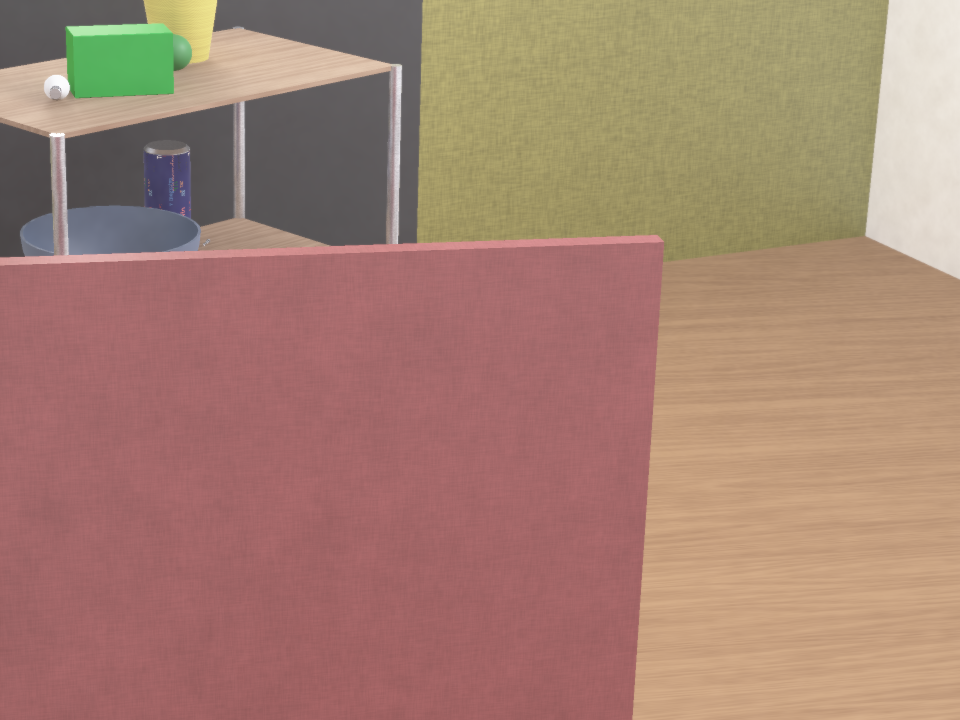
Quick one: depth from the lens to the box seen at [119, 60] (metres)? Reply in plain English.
The camera depth at the box seen at [119, 60] is 2.22 m.
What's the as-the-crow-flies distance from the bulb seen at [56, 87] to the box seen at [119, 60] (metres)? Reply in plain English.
The straight-line distance between the bulb seen at [56, 87] and the box seen at [119, 60] is 0.08 m.
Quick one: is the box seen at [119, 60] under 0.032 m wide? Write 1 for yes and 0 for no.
0
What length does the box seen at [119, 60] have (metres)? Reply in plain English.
In the real world, the longest dimension of the box seen at [119, 60] is about 0.11 m.
